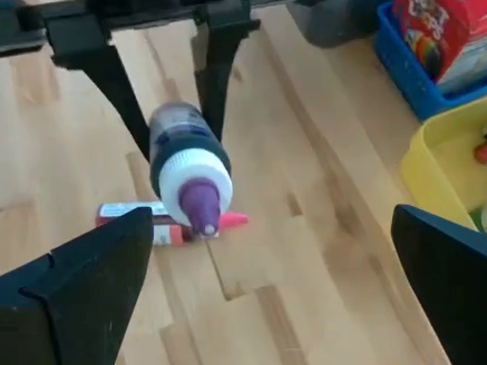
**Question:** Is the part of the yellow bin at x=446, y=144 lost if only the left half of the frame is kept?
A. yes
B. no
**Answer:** A

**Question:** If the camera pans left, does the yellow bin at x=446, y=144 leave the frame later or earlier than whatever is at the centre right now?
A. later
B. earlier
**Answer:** B

